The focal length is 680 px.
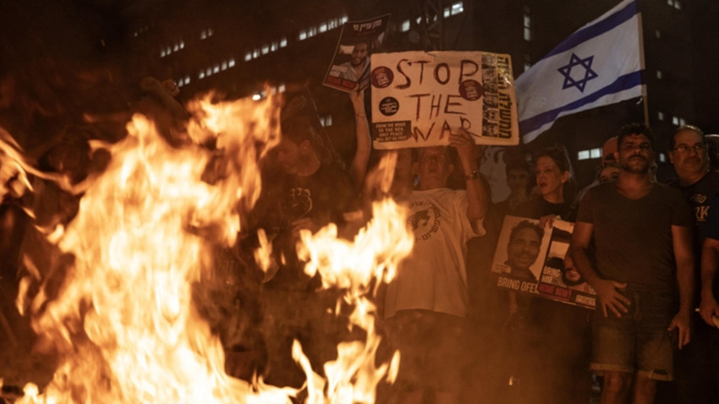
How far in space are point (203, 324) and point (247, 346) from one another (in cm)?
63

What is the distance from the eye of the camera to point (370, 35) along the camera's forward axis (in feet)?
20.1

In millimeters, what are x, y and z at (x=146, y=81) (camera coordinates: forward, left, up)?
(5008, 1562, 885)

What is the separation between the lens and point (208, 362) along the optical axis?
13.6ft

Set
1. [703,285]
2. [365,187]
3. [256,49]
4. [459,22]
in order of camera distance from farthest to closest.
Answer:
[256,49] > [459,22] > [365,187] > [703,285]

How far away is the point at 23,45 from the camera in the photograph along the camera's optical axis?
33.7 feet

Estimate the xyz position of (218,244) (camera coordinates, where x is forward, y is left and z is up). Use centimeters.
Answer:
(517, 107, -32)

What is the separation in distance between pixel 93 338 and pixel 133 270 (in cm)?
50

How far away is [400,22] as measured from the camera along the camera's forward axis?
2803 centimetres

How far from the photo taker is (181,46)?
1184 inches

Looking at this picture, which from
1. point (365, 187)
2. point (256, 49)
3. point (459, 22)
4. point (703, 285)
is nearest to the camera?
point (703, 285)

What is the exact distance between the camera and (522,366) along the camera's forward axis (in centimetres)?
508

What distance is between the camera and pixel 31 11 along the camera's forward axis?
35.0 feet

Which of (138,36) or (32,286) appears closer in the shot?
(32,286)

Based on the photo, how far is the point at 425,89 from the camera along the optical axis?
573 centimetres

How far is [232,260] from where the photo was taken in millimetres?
5195

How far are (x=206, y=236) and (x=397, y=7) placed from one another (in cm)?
2445

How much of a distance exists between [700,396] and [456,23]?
26.9 m

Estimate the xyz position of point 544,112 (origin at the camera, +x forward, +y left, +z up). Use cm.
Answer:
(707, -192, 92)

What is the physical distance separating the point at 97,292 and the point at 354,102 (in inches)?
101

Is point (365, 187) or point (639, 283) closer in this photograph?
point (639, 283)

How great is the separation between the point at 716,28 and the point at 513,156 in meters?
35.6

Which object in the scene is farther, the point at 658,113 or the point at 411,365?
the point at 658,113
